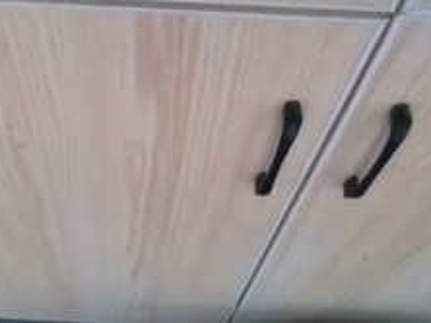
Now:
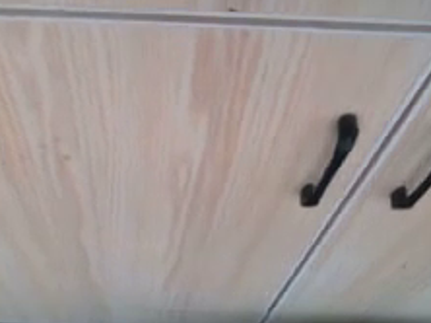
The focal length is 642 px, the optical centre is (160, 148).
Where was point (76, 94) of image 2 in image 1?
[24, 79]
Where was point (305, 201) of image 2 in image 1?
[259, 190]
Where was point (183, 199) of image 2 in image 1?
[140, 188]
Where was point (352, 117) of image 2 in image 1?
[296, 104]
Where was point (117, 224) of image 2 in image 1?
[78, 214]
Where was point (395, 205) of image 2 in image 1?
[347, 194]
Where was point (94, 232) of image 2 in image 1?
[55, 222]
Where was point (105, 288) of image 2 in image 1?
[73, 280]
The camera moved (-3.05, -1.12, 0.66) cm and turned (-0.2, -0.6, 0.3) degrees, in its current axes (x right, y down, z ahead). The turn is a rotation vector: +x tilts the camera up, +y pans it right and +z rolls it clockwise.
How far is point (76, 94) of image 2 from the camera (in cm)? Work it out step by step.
Match in image 1: (24, 79)
Lens distortion: small
Without the rotation = (24, 79) rotated by (0.2, 0.6, -0.3) degrees = (31, 78)
Shift in x = 31 - 76 = -45 px
Pixels from centre = 31 - 160 = -129 px
Depth = (focal length × move right - pixels from centre × move ahead) / shift = (642 × (-3.05) - (-129) × 0.66) / (-45) = (-1958.1 - (-85.14)) / (-45) = -1872.96 / (-45) = 41.6 cm
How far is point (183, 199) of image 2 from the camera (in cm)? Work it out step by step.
Match in image 1: (140, 188)
Lens distortion: small
Without the rotation = (140, 188) rotated by (0.2, 0.6, -0.3) degrees = (147, 186)
Shift in x = 147 - 183 = -36 px
Pixels from centre = 147 - 160 = -13 px
Depth = (focal length × move right - pixels from centre × move ahead) / shift = (642 × (-3.05) - (-13) × 0.66) / (-36) = (-1958.1 - (-8.58)) / (-36) = -1949.52 / (-36) = 54.2 cm
